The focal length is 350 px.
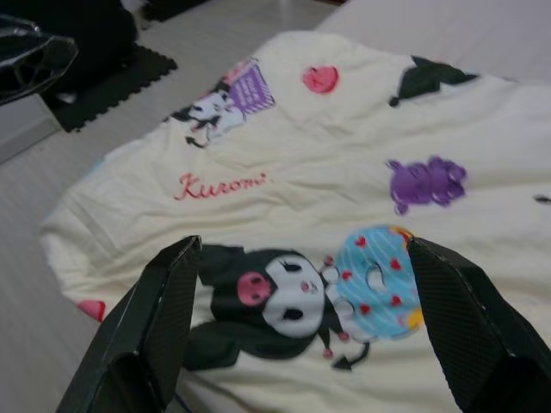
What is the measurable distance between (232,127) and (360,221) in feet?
0.897

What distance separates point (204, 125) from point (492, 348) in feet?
1.944

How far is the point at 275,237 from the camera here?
46.3 cm

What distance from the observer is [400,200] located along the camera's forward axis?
0.487m

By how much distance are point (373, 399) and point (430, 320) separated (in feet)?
0.999

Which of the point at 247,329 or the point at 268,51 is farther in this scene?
the point at 268,51

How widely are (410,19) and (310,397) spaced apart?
2.572 ft

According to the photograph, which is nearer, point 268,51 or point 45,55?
point 45,55

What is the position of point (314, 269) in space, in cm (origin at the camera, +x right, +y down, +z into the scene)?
(4.6, 7.6, 42.3)

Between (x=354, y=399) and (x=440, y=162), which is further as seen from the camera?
(x=440, y=162)

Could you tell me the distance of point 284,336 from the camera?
0.397 m

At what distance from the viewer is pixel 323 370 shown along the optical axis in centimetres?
37.2

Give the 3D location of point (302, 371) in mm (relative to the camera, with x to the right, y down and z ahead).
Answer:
(28, 175, 375)

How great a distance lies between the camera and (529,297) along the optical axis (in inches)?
15.24

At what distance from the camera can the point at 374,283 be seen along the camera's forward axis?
40.9 centimetres

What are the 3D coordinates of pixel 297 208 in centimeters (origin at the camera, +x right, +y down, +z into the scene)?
(3.1, 0.4, 50.0)

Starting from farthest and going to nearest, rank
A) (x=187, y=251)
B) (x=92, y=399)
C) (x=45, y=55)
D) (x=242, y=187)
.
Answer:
(x=242, y=187)
(x=45, y=55)
(x=187, y=251)
(x=92, y=399)

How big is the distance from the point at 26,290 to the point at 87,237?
64.3cm

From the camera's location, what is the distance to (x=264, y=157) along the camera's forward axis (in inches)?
21.97

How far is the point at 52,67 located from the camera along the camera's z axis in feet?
0.558

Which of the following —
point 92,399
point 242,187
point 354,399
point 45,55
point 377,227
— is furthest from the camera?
point 242,187

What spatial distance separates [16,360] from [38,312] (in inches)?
4.48

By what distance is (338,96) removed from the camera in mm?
615
